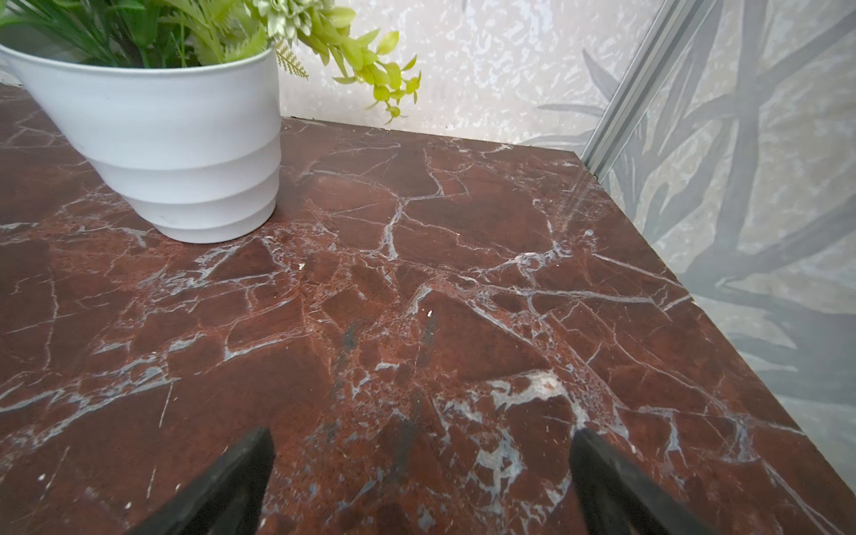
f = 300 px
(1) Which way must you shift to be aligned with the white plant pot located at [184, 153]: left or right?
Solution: left
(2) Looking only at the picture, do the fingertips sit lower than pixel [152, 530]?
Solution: no
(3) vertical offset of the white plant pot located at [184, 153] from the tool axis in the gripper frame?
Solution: up 0.066 metres
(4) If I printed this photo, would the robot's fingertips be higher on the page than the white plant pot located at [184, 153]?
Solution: no
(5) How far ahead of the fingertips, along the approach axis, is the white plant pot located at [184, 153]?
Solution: 0.116 metres
